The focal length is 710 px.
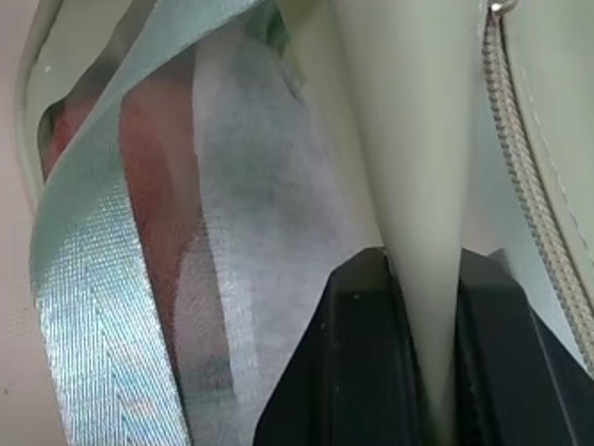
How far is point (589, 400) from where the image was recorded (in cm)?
6.5

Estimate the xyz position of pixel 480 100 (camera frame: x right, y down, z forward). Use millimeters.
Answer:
(25, -16, 93)

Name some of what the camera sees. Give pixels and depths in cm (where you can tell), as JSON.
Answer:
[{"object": "zipper", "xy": [502, 90], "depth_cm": 9.6}, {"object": "pale strap", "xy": [122, 302]}]

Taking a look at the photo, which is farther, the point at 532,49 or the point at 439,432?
the point at 532,49

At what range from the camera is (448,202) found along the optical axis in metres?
0.079

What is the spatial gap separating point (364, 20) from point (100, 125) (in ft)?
0.210

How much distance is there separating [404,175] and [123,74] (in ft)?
0.201

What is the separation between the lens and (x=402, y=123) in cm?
8.1

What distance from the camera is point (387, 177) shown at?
81mm

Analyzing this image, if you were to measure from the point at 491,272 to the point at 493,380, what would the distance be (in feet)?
0.062

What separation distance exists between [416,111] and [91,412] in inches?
3.94

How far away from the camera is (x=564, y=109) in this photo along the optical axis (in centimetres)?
10.0

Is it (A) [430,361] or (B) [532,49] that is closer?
(A) [430,361]

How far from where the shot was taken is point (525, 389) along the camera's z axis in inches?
2.56

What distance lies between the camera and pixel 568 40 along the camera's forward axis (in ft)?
0.347

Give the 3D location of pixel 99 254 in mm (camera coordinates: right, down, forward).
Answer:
(-38, 6, 140)

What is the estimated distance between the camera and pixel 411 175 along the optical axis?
0.260 ft
